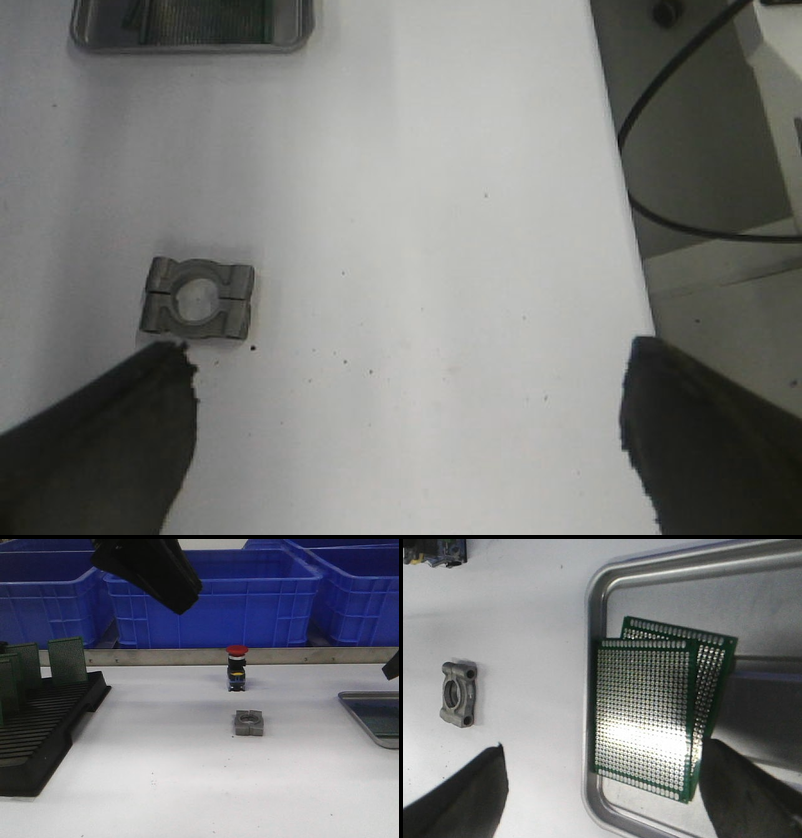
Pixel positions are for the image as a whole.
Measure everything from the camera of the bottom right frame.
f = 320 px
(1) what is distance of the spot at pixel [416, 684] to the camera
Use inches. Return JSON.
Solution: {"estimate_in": 13.8}
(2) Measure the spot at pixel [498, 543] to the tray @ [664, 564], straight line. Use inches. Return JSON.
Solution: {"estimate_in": 5.9}
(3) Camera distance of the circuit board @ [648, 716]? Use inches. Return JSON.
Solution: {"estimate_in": 6.8}
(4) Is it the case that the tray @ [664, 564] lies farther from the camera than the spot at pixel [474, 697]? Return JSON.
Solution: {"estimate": false}
